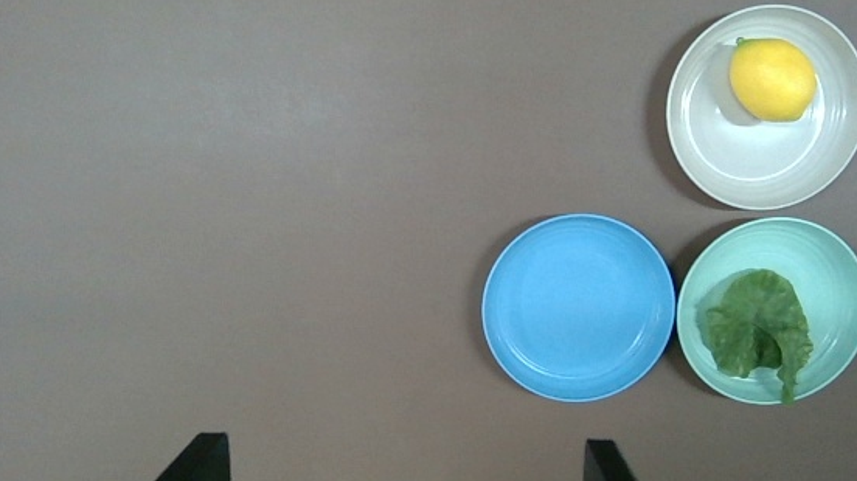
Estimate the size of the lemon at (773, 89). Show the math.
True size ≈ 7.3 cm
Opposite edges: (773, 39), (773, 120)
Size in pixels = 120 - 39 = 81 px
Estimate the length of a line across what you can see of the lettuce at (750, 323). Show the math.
True size ≈ 10.9 cm
Opposite edges: (715, 306), (810, 353)
Size in pixels = √((810 - 715)² + (353 - 306)²) = 106 px
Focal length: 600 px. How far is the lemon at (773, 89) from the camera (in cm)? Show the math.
Depth = focal length × true size / size in pixels = 600 × 7.3 / 81 = 54.1 cm
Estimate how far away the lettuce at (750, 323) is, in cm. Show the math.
Depth = focal length × true size / size in pixels = 600 × 10.9 / 106 = 61.7 cm
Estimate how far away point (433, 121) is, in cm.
61.5
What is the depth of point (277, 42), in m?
0.607
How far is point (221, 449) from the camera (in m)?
0.145
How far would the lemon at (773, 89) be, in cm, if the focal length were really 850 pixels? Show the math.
Depth = focal length × true size / size in pixels = 850 × 7.3 / 81 = 76.6 cm
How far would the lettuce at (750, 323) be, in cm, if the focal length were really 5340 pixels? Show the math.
Depth = focal length × true size / size in pixels = 5340 × 10.9 / 106 = 549.1 cm
